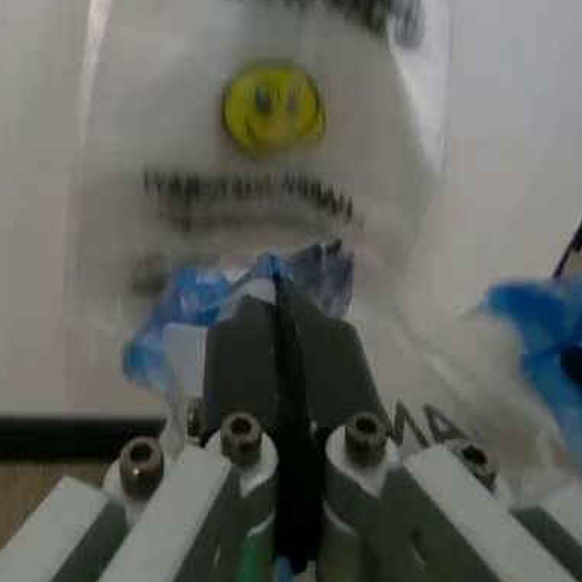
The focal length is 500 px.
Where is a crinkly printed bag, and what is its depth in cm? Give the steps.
Pixel: (265, 81)
Edge pixels: (81, 138), (441, 138)
Size in the image = 441 - 81 = 360 px
True size: about 30.1 cm
Depth = focal length * true size / size in the image = 500 * 30.1 / 360 = 41.8 cm
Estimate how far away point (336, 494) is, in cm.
8.3
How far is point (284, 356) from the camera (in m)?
0.11
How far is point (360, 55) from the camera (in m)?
0.41
